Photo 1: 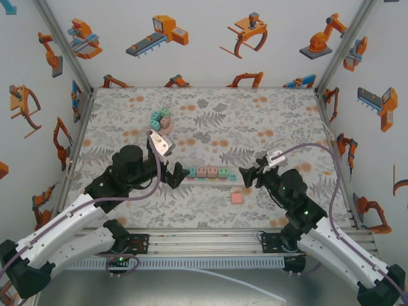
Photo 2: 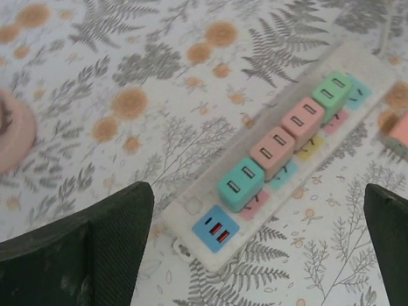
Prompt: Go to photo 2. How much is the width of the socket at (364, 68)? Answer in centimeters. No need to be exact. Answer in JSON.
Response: {"value_cm": 8}

